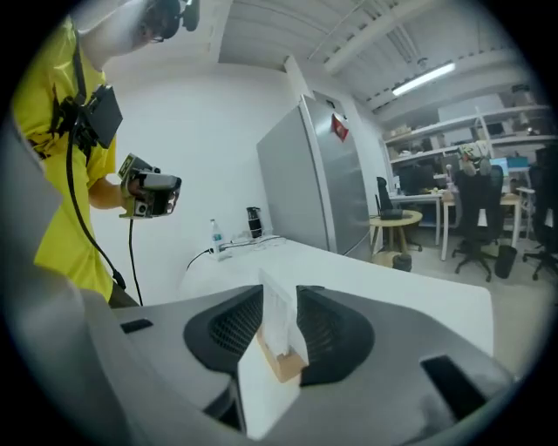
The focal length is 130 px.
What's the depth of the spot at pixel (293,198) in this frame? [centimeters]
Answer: 76.7 centimeters
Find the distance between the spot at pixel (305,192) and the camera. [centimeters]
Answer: 67.8 centimeters
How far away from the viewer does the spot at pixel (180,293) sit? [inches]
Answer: 15.8 inches
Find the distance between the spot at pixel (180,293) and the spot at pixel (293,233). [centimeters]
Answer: 67.8 centimeters
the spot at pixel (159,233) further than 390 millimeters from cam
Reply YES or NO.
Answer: YES
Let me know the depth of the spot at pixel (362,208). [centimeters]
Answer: 79.3 centimeters
